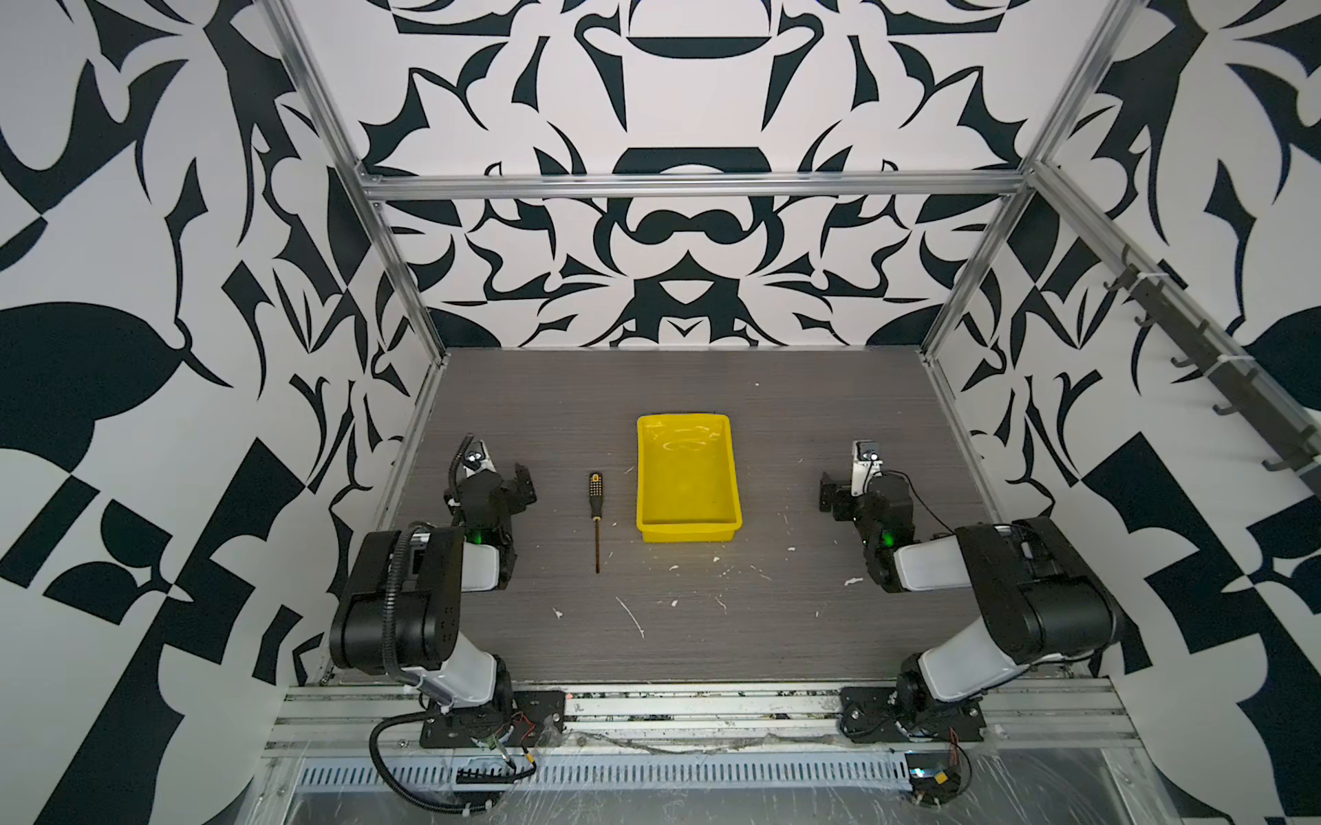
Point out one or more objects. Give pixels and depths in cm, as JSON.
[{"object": "aluminium base rail", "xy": [721, 707], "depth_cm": 76.5}]
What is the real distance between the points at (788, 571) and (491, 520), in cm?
50.6
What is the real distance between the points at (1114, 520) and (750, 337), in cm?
75.2
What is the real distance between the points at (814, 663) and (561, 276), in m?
0.880
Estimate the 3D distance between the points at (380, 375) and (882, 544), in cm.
97.3
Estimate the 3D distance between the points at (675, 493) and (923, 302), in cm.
71.9
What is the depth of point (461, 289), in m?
1.160
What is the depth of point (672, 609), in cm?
85.7
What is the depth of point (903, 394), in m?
1.178
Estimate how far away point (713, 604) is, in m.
0.862
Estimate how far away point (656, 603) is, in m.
0.862
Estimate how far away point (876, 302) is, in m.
1.188
